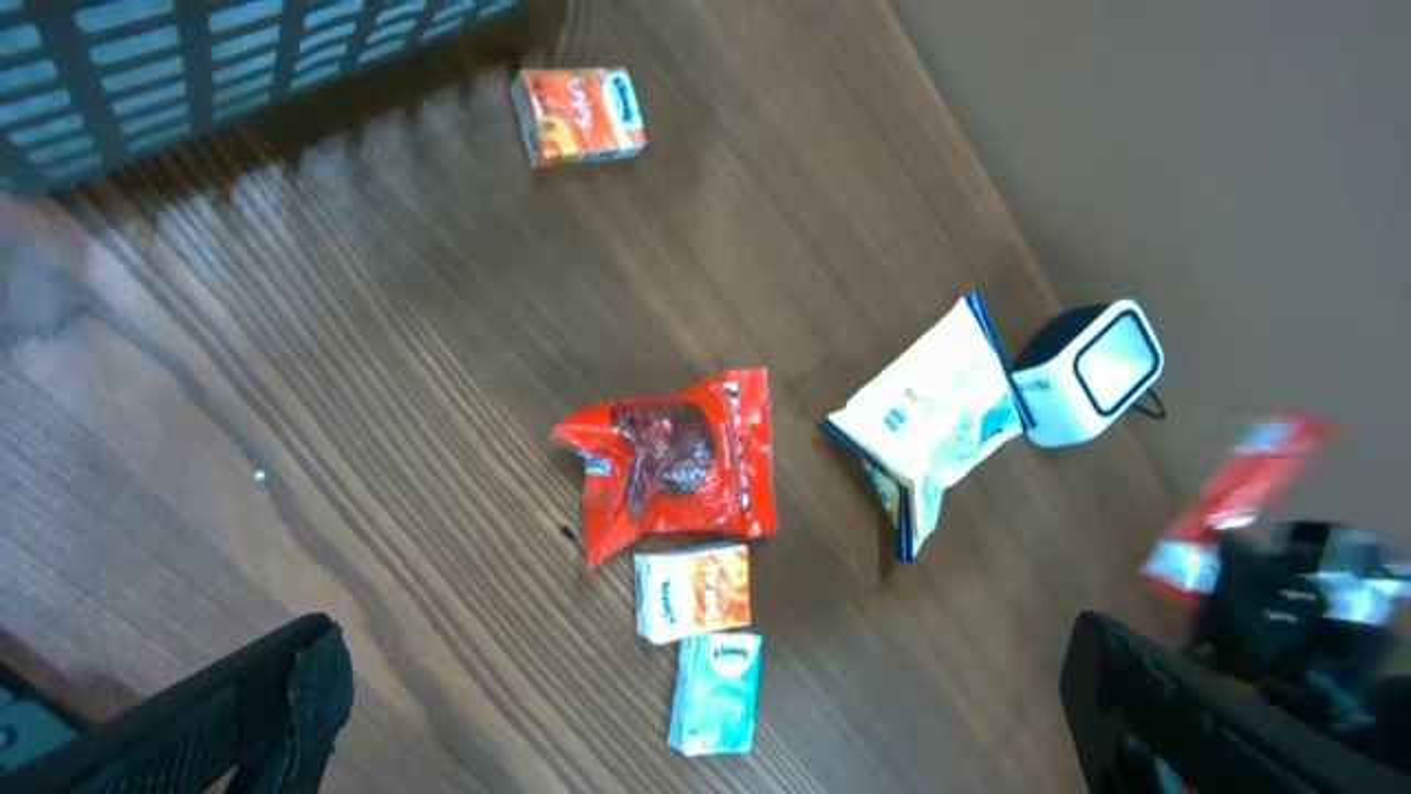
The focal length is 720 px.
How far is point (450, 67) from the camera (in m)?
0.426
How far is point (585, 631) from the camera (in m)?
0.435
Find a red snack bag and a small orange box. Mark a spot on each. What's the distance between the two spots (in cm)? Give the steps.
Red snack bag: at (677, 448), depth ≈ 42.6 cm
Small orange box: at (576, 102), depth ≈ 43.6 cm
Offset across the image ≈ 22.0 cm
Depth offset = 43.6 - 42.6 = 1.0 cm
Straight-line distance = √(offset across the image² + depth offset²) = √(22.0² + 1.0²) = 22.0 cm
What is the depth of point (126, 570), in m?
0.327
